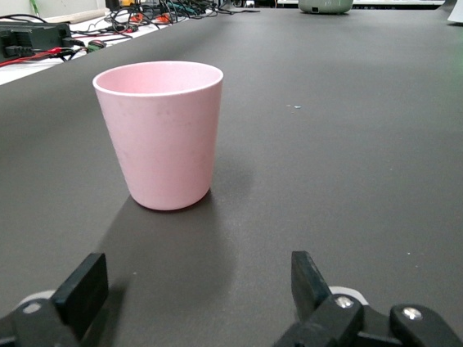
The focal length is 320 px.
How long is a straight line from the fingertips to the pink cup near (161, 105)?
0.09 m
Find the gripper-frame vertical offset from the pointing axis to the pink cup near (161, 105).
up by 0.09 m
